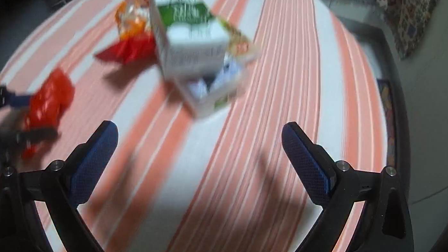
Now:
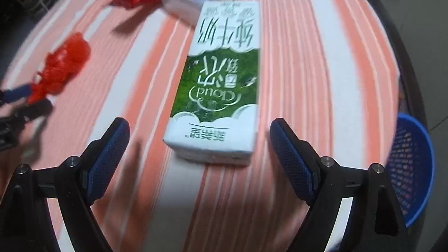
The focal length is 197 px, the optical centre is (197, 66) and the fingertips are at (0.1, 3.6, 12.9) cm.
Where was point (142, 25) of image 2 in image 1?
[133, 83]
